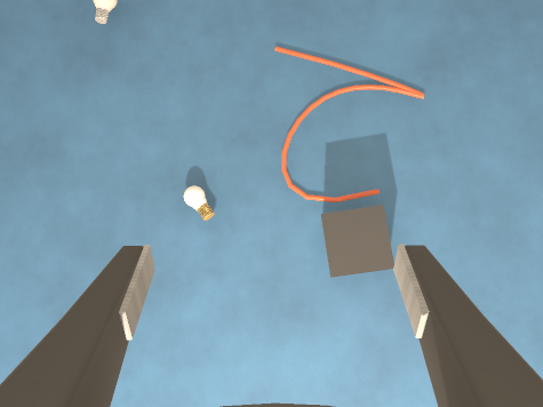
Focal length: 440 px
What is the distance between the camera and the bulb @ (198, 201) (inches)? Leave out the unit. 15.9
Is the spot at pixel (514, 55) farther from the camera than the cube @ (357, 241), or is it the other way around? spot at pixel (514, 55)
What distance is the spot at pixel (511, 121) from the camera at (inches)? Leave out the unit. 15.5
